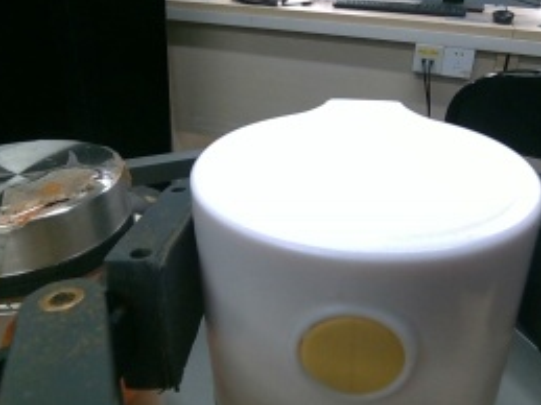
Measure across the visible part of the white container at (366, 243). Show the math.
Real span ≈ 5.2 cm
Opposite edges: (201, 264), (529, 264)
Span in pixels = 529 - 201 = 328 px
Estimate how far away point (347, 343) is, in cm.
6.5
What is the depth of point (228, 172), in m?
0.076
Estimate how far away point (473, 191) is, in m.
0.071
